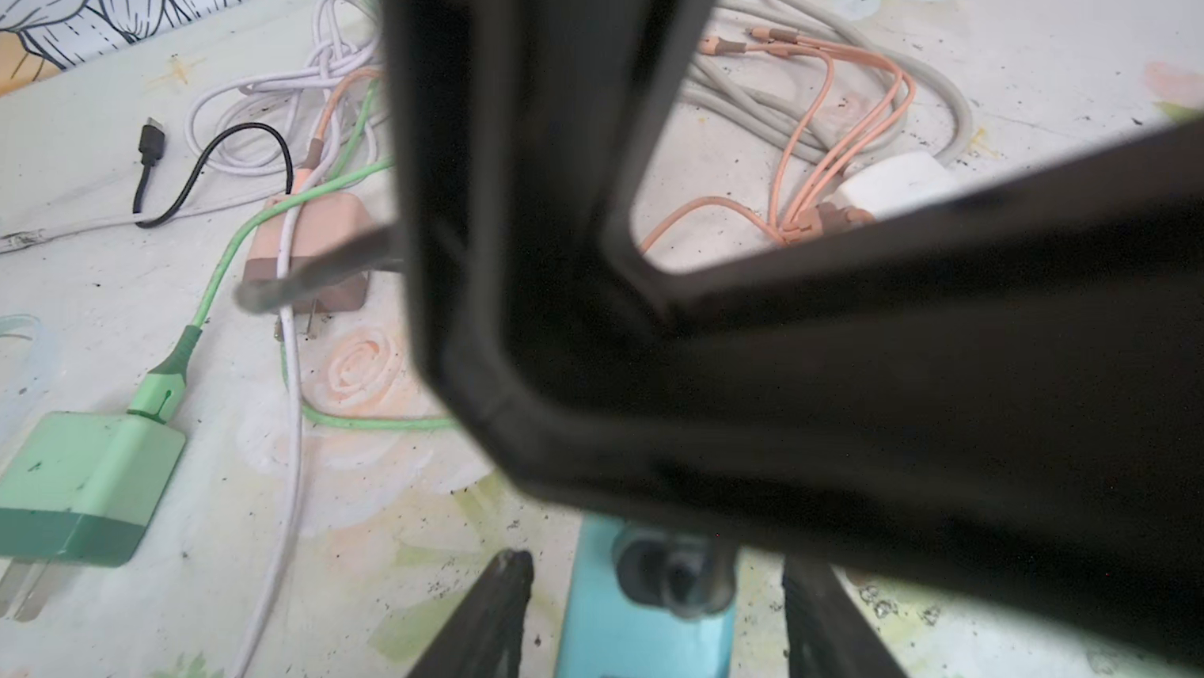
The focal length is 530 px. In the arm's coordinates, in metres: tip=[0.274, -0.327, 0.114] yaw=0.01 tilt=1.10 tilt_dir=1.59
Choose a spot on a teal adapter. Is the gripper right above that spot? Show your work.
Teal adapter: at (639, 672)
Spot straight below the gripper: (652, 584)
Error right in the picture ~ -0.001 m
Error up in the picture ~ -0.013 m
Picture right, in the arm's axes = (cos(yaw), sin(yaw)) = (cos(0.01), sin(0.01)) = (1.000, 0.010)
Picture up, in the arm's axes = (-sin(yaw), cos(yaw)) = (-0.010, 1.000)
Move = error right * picture right + error up * picture up = -0.001 * (1.000, 0.010) + (-0.013) * (-0.010, 1.000) = (-0.001, -0.013) m
Target = tip + move = (0.274, -0.327) + (-0.001, -0.013) = (0.273, -0.340) m
Distance to move = sqrt((-0.001)**2 + (-0.013)**2) = 0.013 m
Lined up (within 0.02 m)? 0.013 < 0.02, so yes
